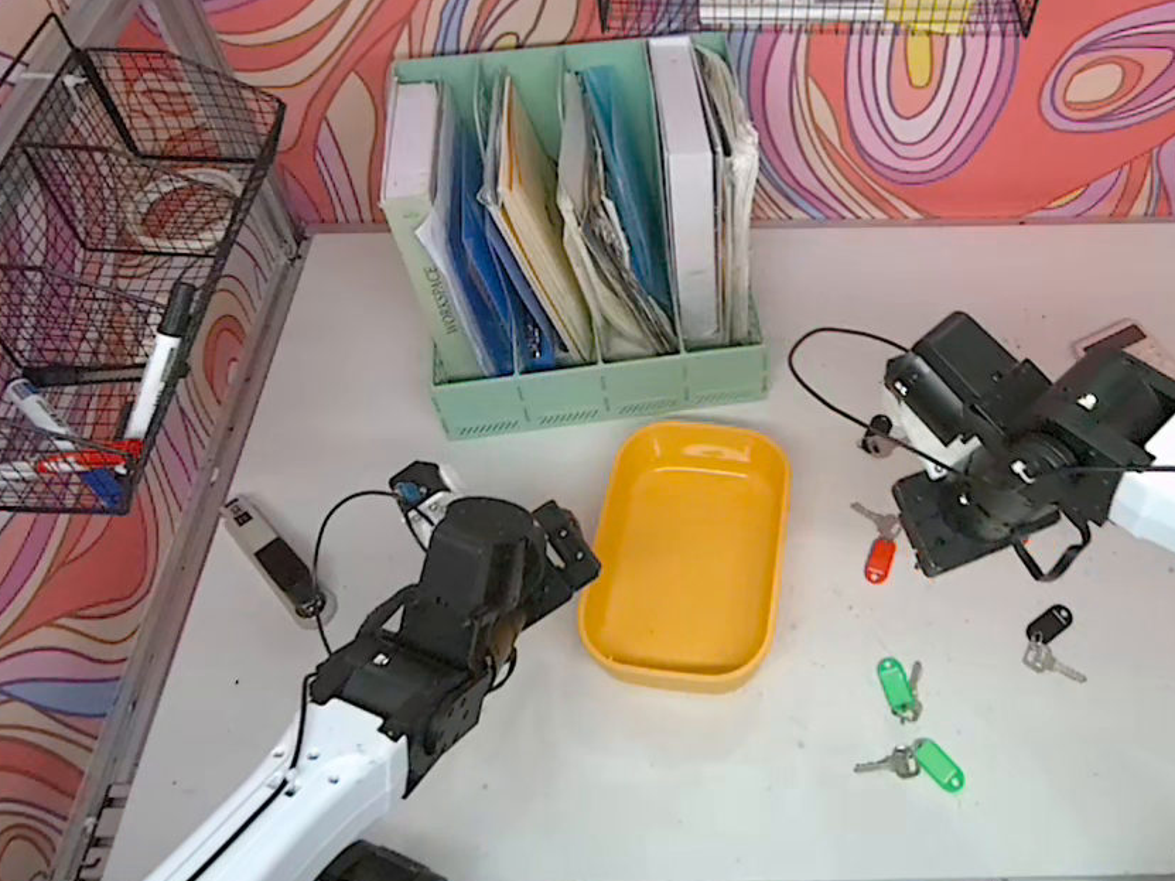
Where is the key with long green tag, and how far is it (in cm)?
(901, 687), 88.9 cm
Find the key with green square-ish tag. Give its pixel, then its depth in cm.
(925, 754), 84.7 cm
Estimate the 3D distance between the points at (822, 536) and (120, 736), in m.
0.65
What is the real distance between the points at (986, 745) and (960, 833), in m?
0.07
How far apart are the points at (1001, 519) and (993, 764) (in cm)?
31.8
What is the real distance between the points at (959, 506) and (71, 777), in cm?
77.8
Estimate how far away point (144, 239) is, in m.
0.83
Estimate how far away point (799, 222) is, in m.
1.27
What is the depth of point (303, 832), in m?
0.51
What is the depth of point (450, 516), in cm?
65.2
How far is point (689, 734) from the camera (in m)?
0.88
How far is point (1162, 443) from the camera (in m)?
0.52
